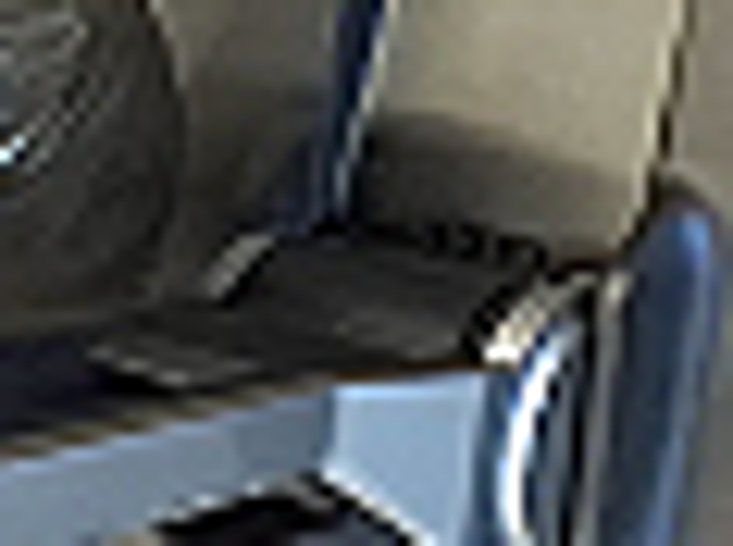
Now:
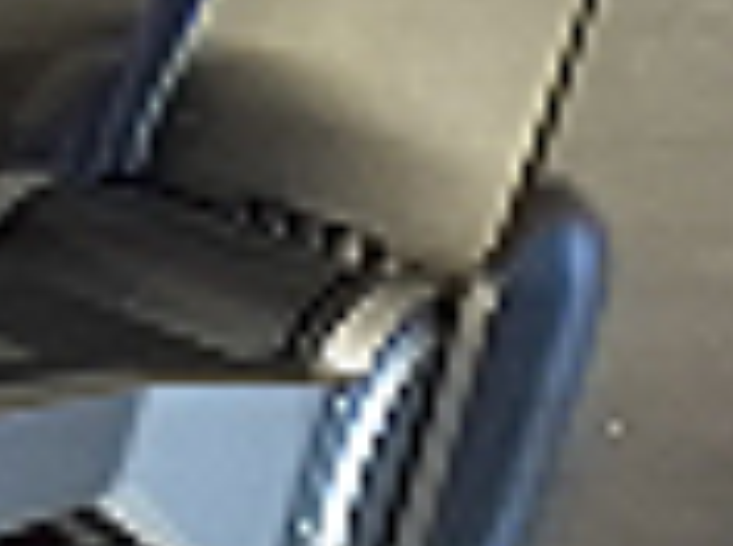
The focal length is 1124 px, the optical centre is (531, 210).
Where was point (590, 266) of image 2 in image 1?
[709, 248]
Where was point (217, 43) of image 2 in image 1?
[389, 103]
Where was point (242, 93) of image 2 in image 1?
[415, 139]
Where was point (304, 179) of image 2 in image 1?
[475, 202]
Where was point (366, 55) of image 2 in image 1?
[511, 86]
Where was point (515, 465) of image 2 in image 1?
[670, 424]
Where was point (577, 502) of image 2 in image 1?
[729, 450]
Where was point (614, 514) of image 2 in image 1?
out of view
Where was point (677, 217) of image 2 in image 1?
out of view
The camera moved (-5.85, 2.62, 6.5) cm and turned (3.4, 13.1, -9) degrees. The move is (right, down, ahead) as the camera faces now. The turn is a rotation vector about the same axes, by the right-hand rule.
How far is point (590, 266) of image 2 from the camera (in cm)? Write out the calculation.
Match in image 1: (709, 248)
Lens distortion: small
Corrected for the turn = (709, 248) rotated by (-3.4, -13.1, 9) degrees = (438, 321)
Parallax in x = 438 − 590 = -152 px
Pixels from centre = 438 − 531 = -93 px
Depth = (focal length × move right − pixels from centre × move ahead) ÷ parallax = (1124 × (-5.85) − (-93) × 6.5) ÷ (-152) = (-6575.4 − (-604.5)) ÷ (-152) = -5970.9 ÷ (-152) = 39.3 cm
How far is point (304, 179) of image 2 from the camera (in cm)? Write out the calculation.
Match in image 1: (475, 202)
Lens distortion: small
Corrected for the turn = (475, 202) rotated by (-3.4, -13.1, 9) degrees = (207, 240)
Parallax in x = 207 − 304 = -97 px
Pixels from centre = 207 − 531 = -324 px
Depth = (focal length × move right − pixels from centre × move ahead) ÷ parallax = (1124 × (-5.85) − (-324) × 6.5) ÷ (-97) = (-6575.4 − (-2106)) ÷ (-97) = -4469.4 ÷ (-97) = 46.1 cm
